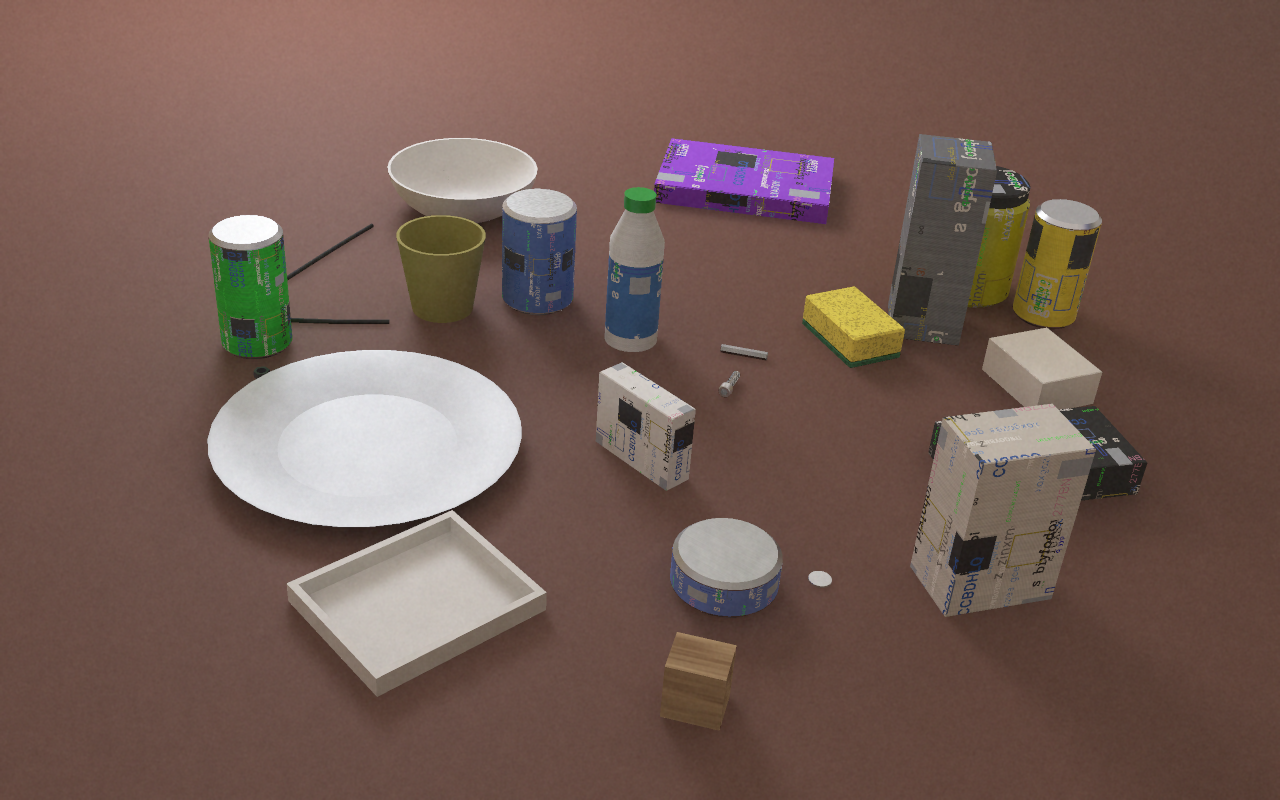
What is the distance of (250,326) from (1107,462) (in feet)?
2.555

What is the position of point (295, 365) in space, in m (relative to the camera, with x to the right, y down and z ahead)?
(-0.317, -0.032, 1.273)

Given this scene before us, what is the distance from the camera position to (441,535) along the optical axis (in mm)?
1104

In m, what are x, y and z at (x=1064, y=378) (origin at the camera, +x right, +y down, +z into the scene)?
(0.398, -0.020, 1.298)

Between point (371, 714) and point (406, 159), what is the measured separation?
83.2 cm

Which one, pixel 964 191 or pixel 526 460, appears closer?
pixel 526 460

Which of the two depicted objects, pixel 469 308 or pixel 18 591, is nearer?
pixel 18 591

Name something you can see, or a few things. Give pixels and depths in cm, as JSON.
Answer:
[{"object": "can", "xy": [1056, 263], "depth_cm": 140.6}, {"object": "sponge", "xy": [853, 327], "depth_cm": 136.0}]

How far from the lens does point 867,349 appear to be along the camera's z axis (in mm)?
1356

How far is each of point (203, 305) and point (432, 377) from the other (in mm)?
277

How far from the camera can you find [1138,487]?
1.209 metres

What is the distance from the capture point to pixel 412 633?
100.9 centimetres

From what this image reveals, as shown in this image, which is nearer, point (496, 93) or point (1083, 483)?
point (1083, 483)

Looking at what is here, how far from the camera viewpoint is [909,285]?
138.1 centimetres

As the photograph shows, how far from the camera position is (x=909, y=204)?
54.21 inches

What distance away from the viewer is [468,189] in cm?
163.5

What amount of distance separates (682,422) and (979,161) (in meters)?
0.416

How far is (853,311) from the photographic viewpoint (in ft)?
4.551
